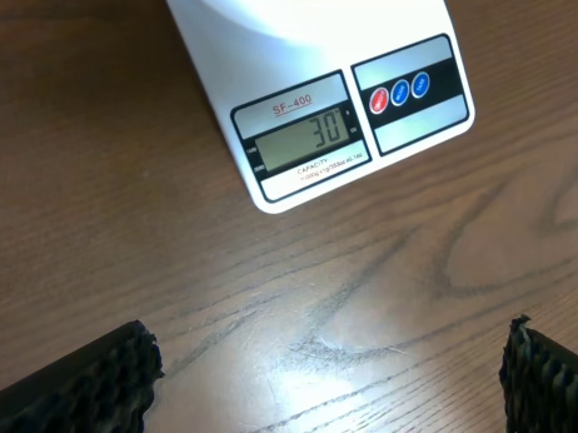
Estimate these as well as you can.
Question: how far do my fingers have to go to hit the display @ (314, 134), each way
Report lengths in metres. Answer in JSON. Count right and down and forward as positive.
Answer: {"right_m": -0.010, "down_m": -0.009, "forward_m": 0.153}

